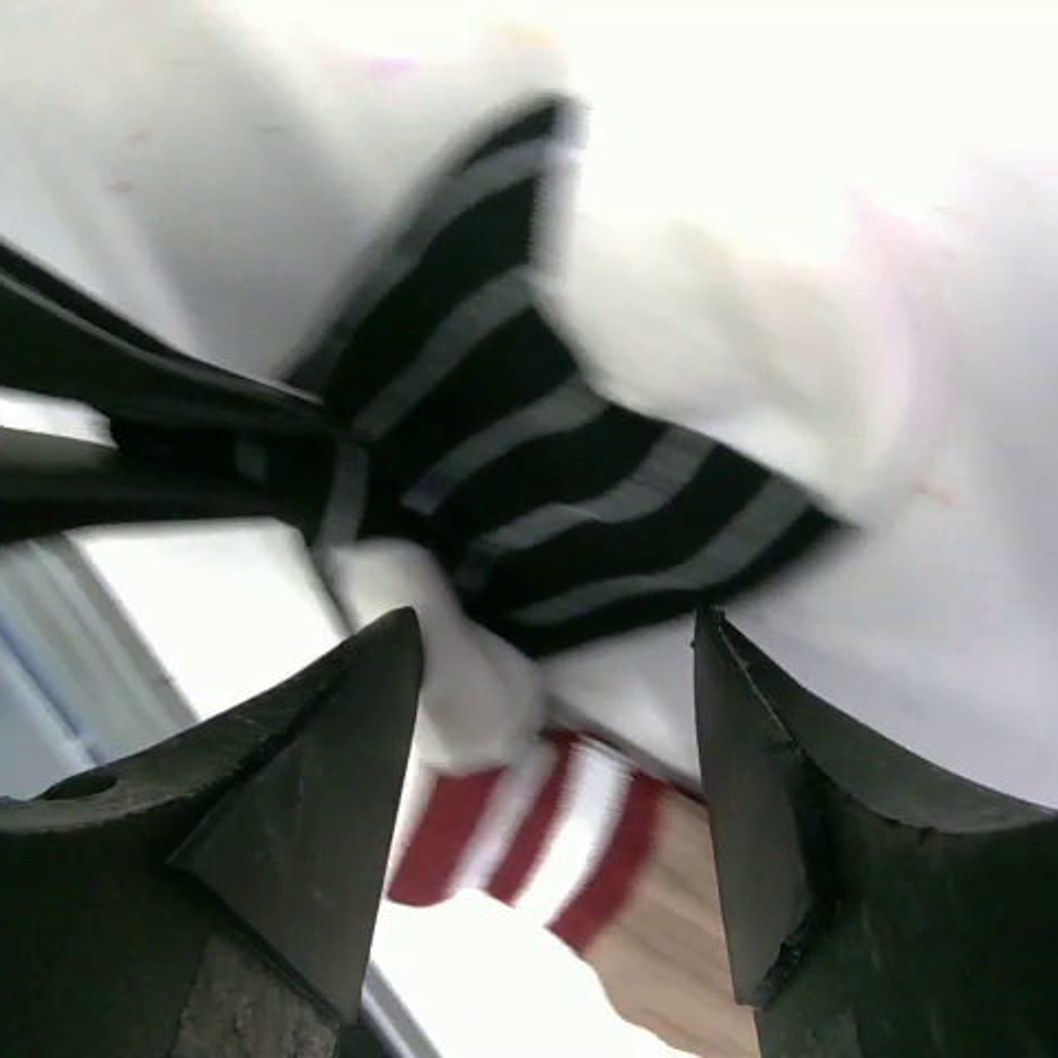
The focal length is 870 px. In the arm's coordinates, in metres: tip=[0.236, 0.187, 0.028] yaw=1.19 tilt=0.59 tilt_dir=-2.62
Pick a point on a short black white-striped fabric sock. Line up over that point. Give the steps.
Short black white-striped fabric sock: pixel (580, 519)
Going straight down, the gripper lands at: (588, 597)
Offset right in the image ≈ -0.001 m
Offset up in the image ≈ 0.016 m
Image right, in the arm's axes = (cos(yaw), sin(yaw)) = (cos(1.19), sin(1.19)) = (0.372, 0.928)
Image up, in the arm's axes = (-sin(yaw), cos(yaw)) = (-0.928, 0.372)
Move = offset right × image right + offset up × image up = -0.001 × (0.372, 0.928) + 0.016 × (-0.928, 0.372) = (-0.015, 0.005) m
Goal = tip + move = (0.236, 0.187) + (-0.015, 0.005) = (0.221, 0.192) m
Length of the move = √((-0.015)² + 0.005²) = 0.016 m
Already lined up (within 0.02 m)? 0.016 < 0.02, so yes
